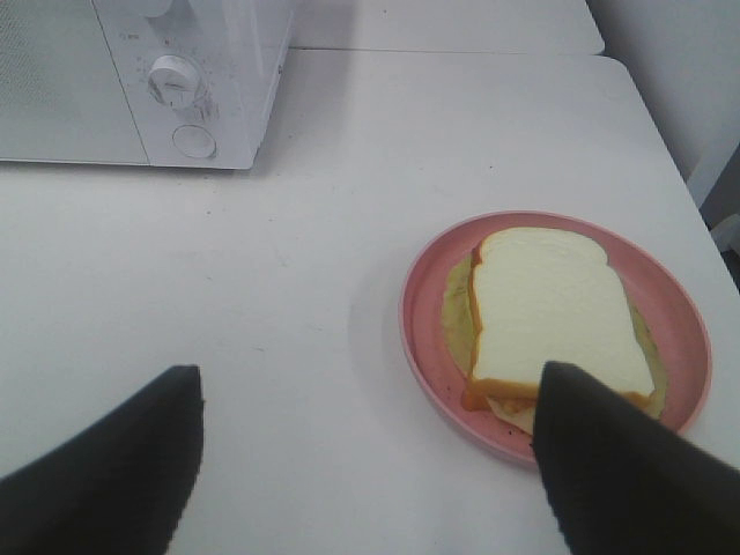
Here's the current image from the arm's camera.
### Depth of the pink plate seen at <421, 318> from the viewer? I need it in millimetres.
about 419 millimetres

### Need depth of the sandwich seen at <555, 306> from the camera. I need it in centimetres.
about 37.9 centimetres

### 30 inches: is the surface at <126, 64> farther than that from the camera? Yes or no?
no

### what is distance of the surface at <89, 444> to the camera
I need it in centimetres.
about 8.5 centimetres

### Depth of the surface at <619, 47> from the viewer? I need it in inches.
about 29.1 inches

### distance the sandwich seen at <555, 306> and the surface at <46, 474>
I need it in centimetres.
about 34.4 centimetres

